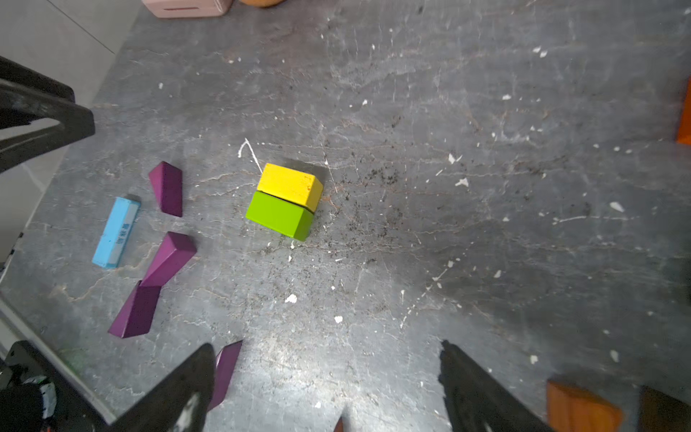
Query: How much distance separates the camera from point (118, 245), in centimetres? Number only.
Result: 31.7
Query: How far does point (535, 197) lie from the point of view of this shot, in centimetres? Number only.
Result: 21.0
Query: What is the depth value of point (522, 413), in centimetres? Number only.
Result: 6.1
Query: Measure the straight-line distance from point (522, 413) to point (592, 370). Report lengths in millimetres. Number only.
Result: 192
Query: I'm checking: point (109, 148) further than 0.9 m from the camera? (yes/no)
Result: No.
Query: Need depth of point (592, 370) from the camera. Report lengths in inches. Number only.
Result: 6.9
